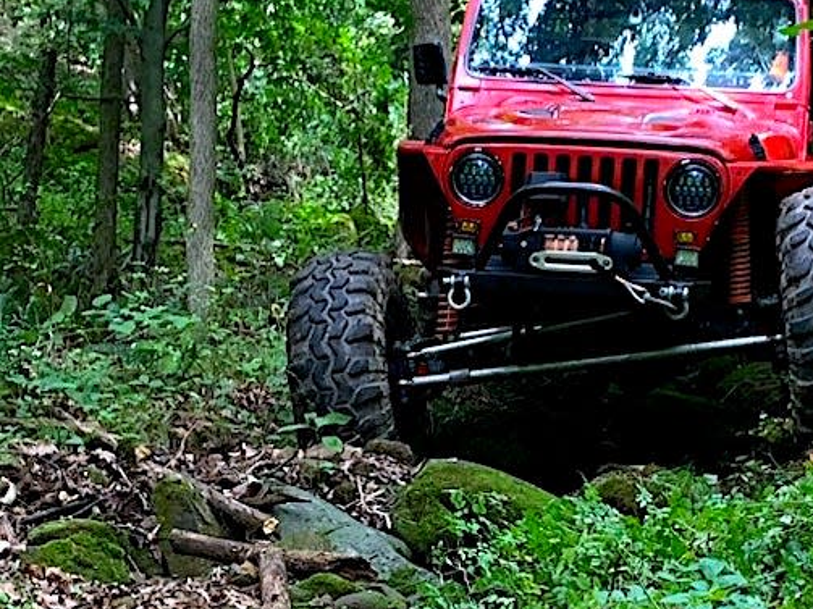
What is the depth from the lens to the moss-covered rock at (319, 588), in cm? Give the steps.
Opposite edges: (290, 592), (354, 584)
True size parallel to the image plane ~ 18.8 cm
Apparent size = sqrt((354 - 290)**2 + (592 - 584)**2) = 64 px
Focal length ~ 1400 px
Distance from the camera = focal length * true size / apparent size = 1400 * 18.8 / 64 = 411.2 cm
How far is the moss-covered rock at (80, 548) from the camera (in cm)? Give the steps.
Opposite edges: (27, 540), (135, 569)
True size parallel to the image plane ~ 32.3 cm
Apparent size = sqrt((135 - 27)**2 + (569 - 540)**2) = 112 px
Distance from the camera = focal length * true size / apparent size = 1400 * 32.3 / 112 = 403.7 cm
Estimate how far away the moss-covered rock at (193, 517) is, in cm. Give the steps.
Opposite edges: (175, 474), (195, 577)
True size parallel to the image plane ~ 32.9 cm
Apparent size = sqrt((195 - 175)**2 + (577 - 474)**2) = 105 px
Distance from the camera = focal length * true size / apparent size = 1400 * 32.9 / 105 = 438.7 cm
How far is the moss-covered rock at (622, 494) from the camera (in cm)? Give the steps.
Opposite edges: (590, 486), (643, 486)
True size parallel to the image plane ~ 18.7 cm
Apparent size = 643 - 590 = 53 px
Distance from the camera = focal length * true size / apparent size = 1400 * 18.7 / 53 = 494.0 cm
